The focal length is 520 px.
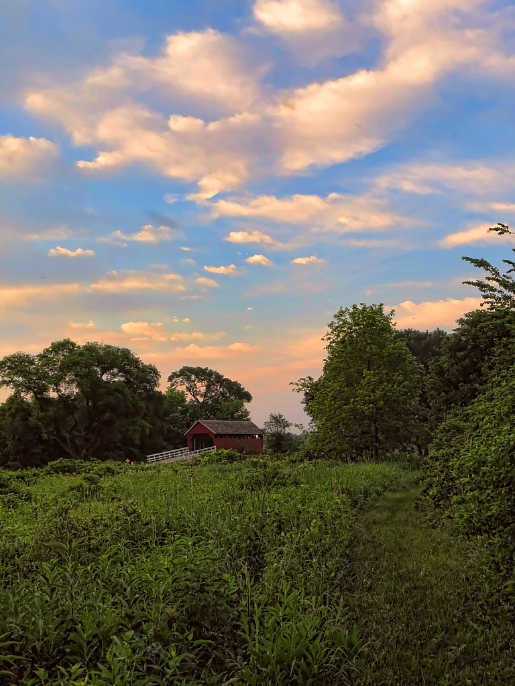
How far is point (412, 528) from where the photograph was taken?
10500 mm

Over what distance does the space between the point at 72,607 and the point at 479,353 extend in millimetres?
26603

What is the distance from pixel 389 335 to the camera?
31.9 meters

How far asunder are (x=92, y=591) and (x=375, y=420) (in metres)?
25.7

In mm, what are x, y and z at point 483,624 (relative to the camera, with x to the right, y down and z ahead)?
(2565, 3198, 5883)

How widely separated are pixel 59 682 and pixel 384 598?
4.57 m

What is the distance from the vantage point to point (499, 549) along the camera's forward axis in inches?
217

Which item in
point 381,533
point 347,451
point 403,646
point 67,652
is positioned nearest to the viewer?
point 67,652

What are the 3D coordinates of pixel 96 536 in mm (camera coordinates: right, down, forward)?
(-2032, 2456, 6547)

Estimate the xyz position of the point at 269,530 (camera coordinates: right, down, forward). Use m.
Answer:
(0.18, 2.66, 7.31)

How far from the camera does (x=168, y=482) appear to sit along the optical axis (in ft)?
43.7

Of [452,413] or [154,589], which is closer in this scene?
[154,589]

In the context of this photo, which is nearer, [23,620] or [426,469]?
[23,620]

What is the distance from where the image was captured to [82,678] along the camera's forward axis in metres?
3.27

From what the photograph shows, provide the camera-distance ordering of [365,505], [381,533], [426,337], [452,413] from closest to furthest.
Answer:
[381,533] → [365,505] → [452,413] → [426,337]

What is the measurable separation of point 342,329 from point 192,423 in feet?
137

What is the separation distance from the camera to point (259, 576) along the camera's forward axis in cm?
641

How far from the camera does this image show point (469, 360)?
26844 mm

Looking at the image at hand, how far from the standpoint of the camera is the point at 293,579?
19.4 ft

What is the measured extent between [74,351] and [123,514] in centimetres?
4348

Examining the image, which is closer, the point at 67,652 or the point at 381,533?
the point at 67,652

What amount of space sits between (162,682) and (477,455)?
14.2 ft

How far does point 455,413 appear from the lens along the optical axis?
65.4 feet
